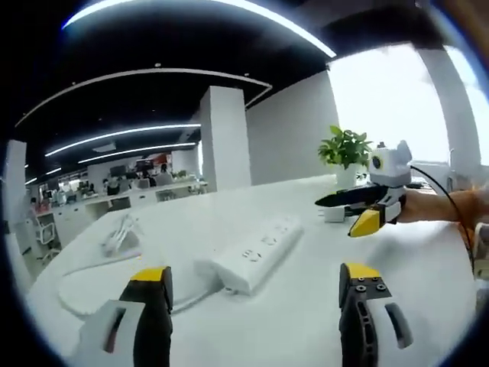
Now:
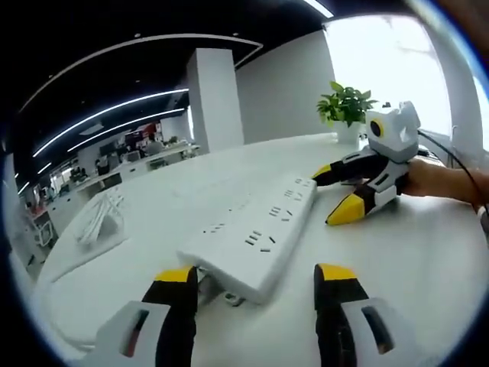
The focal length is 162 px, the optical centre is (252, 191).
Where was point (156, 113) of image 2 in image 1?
[168, 144]
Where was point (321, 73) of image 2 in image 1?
[325, 114]
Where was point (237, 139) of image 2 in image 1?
[244, 179]
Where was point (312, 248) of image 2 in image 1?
[290, 265]
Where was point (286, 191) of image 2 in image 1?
[277, 226]
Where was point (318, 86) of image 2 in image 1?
[322, 126]
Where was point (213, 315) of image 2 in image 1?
[216, 299]
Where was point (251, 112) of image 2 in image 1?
[259, 153]
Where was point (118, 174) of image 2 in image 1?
[126, 198]
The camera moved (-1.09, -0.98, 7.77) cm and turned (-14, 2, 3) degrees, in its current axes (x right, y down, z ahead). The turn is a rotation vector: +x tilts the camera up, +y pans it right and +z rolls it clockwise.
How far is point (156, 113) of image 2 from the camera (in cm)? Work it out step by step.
In image 1: (168, 144)
Lens distortion: too large to triangulate
Depth by eye ≈ 401.7 cm
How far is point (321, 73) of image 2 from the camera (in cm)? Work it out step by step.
In image 1: (325, 114)
Lens distortion: too large to triangulate
Depth by eye ≈ 176.5 cm
